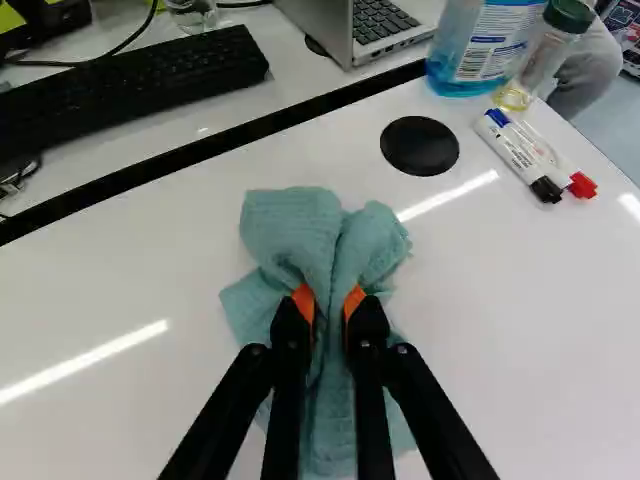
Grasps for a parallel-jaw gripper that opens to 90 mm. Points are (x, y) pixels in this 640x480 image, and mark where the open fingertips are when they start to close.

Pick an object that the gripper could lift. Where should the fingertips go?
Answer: [[507, 180], [557, 146]]

